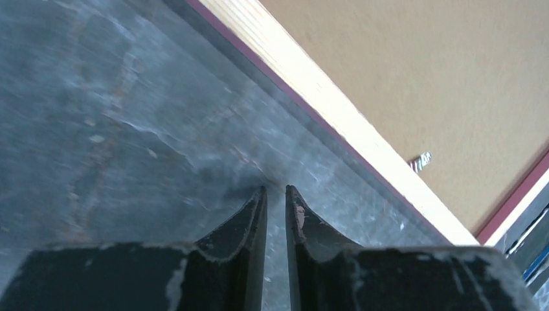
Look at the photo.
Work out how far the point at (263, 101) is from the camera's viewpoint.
It's roughly 135 millimeters from the lens.

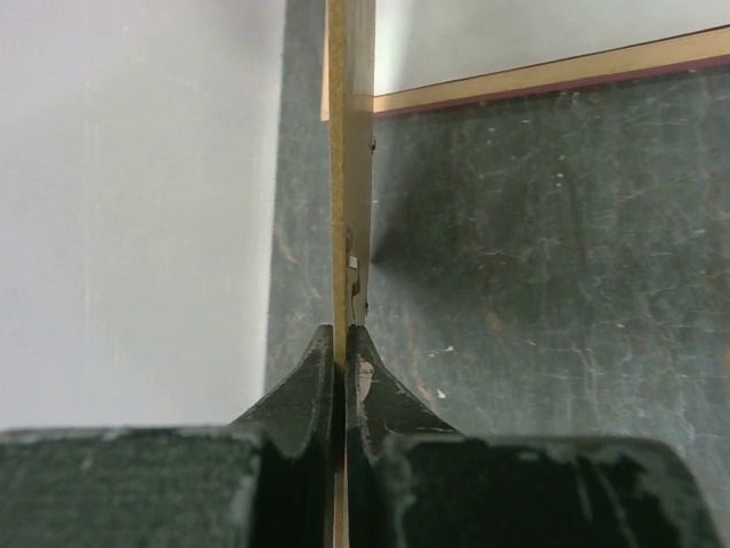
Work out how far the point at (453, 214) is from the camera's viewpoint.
It's roughly 466 millimeters from the lens.

